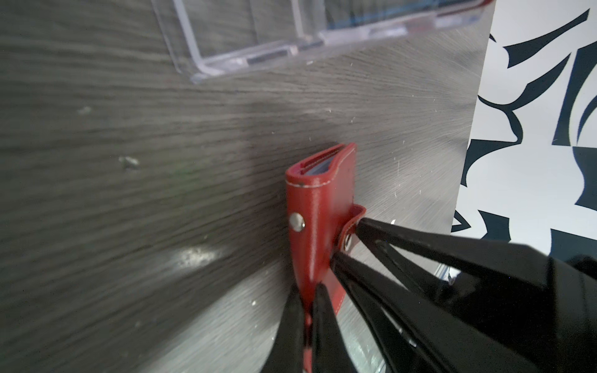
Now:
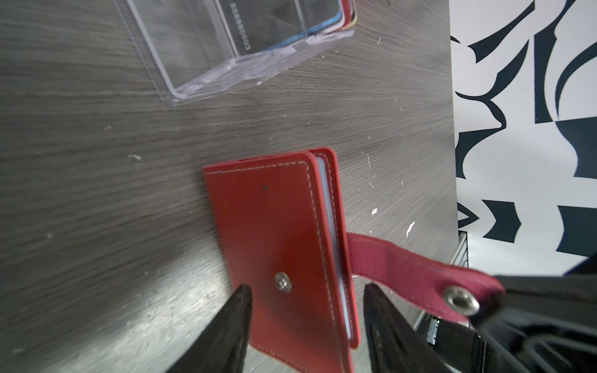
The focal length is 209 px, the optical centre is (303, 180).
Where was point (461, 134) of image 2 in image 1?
[473, 141]
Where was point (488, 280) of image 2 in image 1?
moved
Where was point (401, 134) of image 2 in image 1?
[430, 139]
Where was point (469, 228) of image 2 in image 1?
[460, 234]
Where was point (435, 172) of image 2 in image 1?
[445, 180]
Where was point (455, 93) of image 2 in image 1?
[478, 97]
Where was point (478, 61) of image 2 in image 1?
[510, 66]
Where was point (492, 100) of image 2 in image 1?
[515, 111]
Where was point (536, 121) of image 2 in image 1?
[553, 143]
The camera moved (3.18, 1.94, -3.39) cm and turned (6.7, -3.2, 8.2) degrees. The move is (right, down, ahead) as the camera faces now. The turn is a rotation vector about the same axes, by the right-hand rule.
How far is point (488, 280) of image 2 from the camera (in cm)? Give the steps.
Match in image 1: it moved, so can't triangulate
Depth by eye ≈ 6.5 cm
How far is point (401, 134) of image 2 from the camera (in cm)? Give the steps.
Match in image 1: (430, 139)
Lens distortion: small
Corrected for the turn = (430, 139) rotated by (-6.7, 3.2, -8.2) degrees = (438, 144)
Disparity in x = 438 - 401 = 37 px
Pixels from centre = 438 - 303 = 135 px
Depth = (focal length * move right - pixels from centre * move ahead) / disparity = (209 * 3.18 - 135 * (-3.39)) / 37 = (664.62 - (-457.65)) / 37 = 1122.27 / 37 = 30.3 cm
